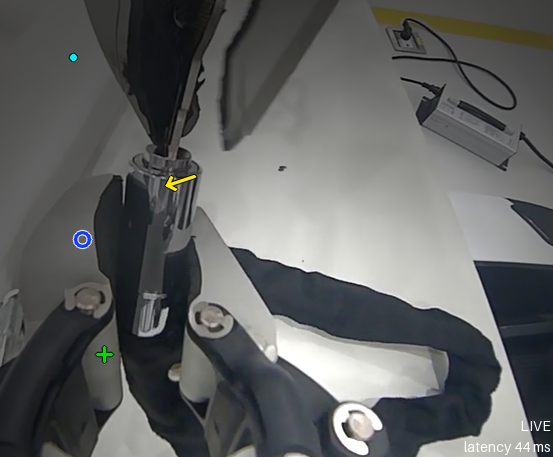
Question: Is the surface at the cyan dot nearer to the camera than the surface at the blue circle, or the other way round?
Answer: The surface at the blue circle

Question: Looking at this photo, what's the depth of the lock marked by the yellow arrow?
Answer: ~10.0 cm

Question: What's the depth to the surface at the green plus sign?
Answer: ~8.3 cm

